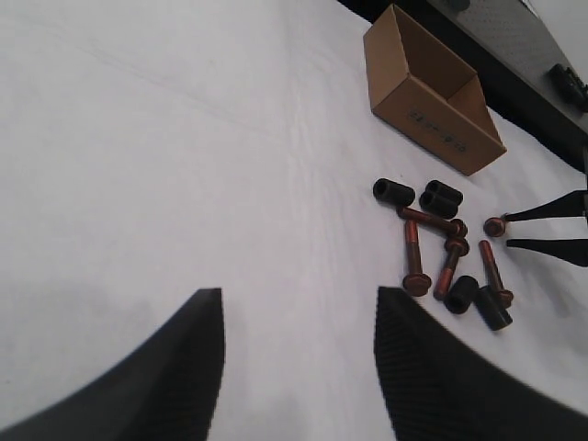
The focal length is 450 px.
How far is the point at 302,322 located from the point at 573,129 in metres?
0.714

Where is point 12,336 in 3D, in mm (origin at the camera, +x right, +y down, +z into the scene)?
(-106, 51, 171)

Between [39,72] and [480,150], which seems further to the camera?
[480,150]

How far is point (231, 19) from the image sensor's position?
390 millimetres

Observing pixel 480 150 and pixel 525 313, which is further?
pixel 480 150

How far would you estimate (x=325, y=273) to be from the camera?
29.2 centimetres

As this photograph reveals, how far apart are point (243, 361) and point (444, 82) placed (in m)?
0.483

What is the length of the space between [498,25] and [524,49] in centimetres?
7.1

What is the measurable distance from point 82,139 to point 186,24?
0.504ft

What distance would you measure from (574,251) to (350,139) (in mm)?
222

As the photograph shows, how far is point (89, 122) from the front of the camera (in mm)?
246

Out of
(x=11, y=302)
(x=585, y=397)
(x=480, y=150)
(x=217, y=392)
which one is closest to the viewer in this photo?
(x=217, y=392)

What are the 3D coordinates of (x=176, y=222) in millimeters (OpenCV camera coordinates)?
(-63, 12, 244)

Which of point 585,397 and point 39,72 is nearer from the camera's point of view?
point 39,72

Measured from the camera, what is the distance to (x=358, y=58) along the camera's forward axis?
1.672 feet

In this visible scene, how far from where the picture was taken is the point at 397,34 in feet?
1.562

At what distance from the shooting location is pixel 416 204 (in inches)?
16.29

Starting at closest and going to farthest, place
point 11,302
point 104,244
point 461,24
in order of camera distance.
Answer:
point 11,302 < point 104,244 < point 461,24

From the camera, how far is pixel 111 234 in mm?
218

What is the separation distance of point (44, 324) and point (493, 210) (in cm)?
46.2

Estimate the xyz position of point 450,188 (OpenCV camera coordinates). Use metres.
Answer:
(0.147, -0.011, 0.428)

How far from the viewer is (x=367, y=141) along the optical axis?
419mm

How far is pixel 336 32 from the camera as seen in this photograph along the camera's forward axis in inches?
20.16
